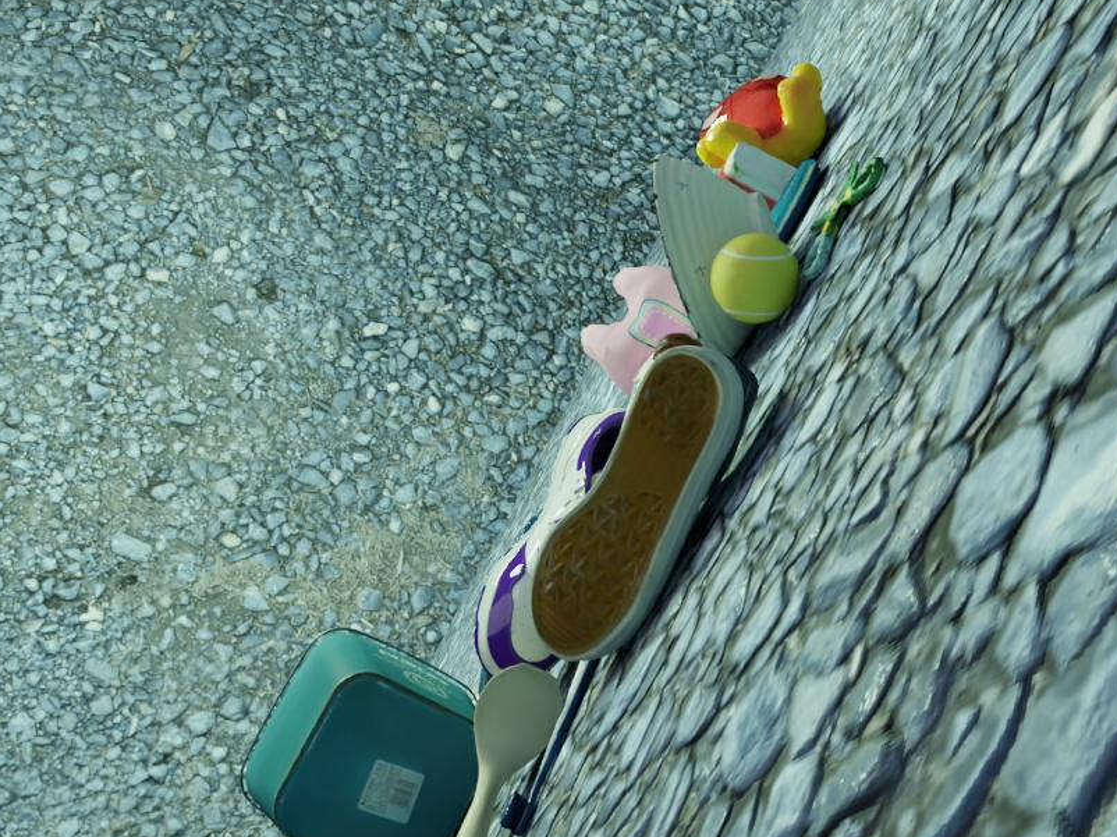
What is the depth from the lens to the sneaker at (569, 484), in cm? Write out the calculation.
Opposite edges: (581, 419), (515, 666)
Actual span across the line of sight ~ 19.9 cm
Span in the image = sqrt((581 - 515)**2 + (666 - 419)**2) = 256 px
Focal length ~ 1280 px
Depth = focal length * actual span / span in the image = 1280 * 19.9 / 256 = 99.5 cm
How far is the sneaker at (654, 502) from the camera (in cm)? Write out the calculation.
Opposite edges: (726, 356), (551, 653)
Actual span across the line of sight ~ 22.1 cm
Span in the image = sqrt((726 - 551)**2 + (653 - 356)**2) = 345 px
Depth = focal length * actual span / span in the image = 1280 * 22.1 / 345 = 82.0 cm
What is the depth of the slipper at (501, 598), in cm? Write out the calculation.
Opposite edges: (524, 531), (525, 662)
Actual span across the line of sight ~ 12.9 cm
Span in the image = sqrt((525 - 524)**2 + (662 - 531)**2) = 131 px
Depth = focal length * actual span / span in the image = 1280 * 12.9 / 131 = 126.0 cm
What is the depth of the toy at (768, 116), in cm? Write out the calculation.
Opposite edges: (701, 130), (825, 130)
Actual span across the line of sight ~ 12.9 cm
Span in the image = 825 - 701 = 124 px
Depth = focal length * actual span / span in the image = 1280 * 12.9 / 124 = 133.2 cm
